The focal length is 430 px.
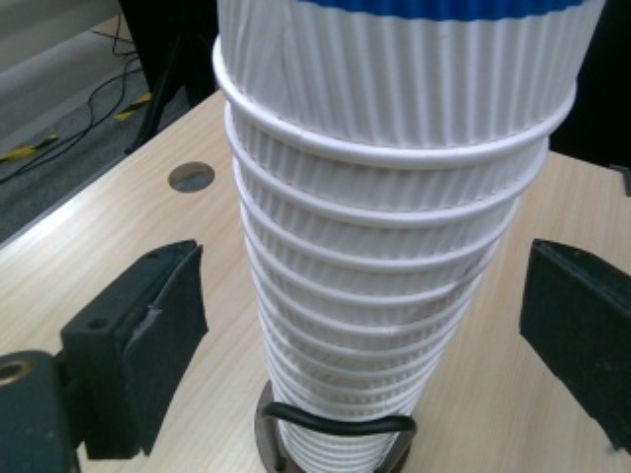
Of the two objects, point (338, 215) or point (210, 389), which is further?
point (210, 389)

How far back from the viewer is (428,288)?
101 millimetres

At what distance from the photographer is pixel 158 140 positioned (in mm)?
504

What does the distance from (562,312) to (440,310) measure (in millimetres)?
35

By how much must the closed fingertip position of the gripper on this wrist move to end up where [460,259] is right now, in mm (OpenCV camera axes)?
(17, -3, -31)

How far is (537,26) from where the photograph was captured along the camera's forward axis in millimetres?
62

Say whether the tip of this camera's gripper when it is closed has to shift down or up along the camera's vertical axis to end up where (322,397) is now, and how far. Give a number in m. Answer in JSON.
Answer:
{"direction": "down", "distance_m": 0.053}

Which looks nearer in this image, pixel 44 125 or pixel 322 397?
pixel 322 397

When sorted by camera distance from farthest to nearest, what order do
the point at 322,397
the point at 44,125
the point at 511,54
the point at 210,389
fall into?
the point at 44,125 > the point at 210,389 > the point at 322,397 > the point at 511,54

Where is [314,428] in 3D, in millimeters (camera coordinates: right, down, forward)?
(0, 80, 177)

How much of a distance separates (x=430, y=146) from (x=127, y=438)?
6.8 cm

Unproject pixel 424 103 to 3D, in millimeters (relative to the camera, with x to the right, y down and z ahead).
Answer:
(17, -20, 65)

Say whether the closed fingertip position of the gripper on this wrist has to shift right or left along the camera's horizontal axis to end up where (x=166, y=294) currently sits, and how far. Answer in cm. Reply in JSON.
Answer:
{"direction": "left", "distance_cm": 3.9}

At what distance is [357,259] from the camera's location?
0.080 metres

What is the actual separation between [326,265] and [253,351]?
0.269 metres

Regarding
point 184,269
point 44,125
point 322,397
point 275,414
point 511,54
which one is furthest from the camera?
point 44,125

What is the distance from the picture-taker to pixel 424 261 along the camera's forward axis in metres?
0.080

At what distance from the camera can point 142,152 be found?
490 millimetres

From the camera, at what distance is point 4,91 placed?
1762mm

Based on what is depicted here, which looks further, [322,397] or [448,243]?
[322,397]

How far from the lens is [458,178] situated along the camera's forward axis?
0.066 m

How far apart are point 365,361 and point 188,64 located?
1.557 m

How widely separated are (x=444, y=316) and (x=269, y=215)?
0.060m

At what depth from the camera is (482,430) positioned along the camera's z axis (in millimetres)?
297

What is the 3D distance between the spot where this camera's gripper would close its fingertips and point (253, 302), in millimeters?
264

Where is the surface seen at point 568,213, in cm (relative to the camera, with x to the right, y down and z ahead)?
(25.9, -2.3, 43.1)

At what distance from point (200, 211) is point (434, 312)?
0.357 meters
